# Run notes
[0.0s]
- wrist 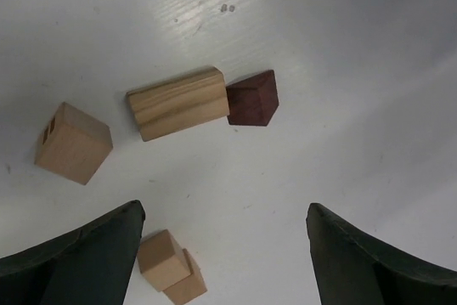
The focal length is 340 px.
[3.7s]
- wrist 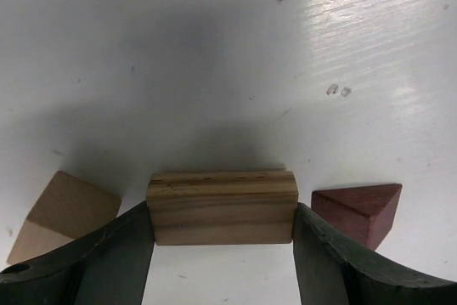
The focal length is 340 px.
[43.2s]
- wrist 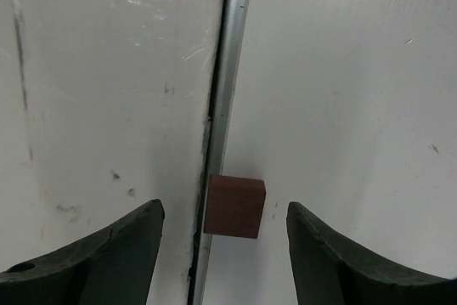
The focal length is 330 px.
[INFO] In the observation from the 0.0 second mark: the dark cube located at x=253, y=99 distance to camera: 224 millimetres
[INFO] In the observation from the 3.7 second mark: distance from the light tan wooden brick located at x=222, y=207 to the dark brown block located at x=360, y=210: 59 millimetres
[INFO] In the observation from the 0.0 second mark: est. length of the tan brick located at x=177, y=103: 60 millimetres
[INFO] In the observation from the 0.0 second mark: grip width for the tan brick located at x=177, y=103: 32 millimetres
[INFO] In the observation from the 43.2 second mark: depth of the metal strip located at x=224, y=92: 163 millimetres
